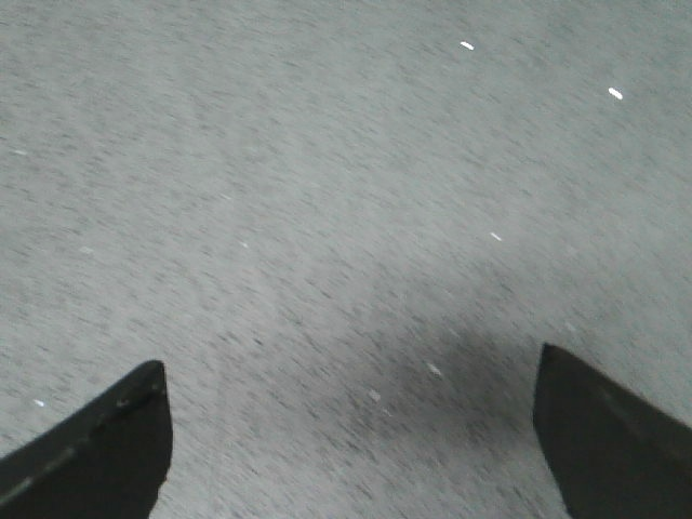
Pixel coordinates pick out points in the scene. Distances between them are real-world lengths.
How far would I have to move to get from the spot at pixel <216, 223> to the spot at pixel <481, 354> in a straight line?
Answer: Approximately 18.8cm
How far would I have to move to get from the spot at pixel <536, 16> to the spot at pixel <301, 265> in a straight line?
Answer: Approximately 27.6cm
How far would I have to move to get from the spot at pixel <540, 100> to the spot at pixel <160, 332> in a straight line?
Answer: Approximately 30.9cm
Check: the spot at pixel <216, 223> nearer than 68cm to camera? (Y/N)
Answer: Y
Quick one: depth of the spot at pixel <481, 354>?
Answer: Approximately 32.1cm
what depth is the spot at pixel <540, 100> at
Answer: Approximately 39.3cm
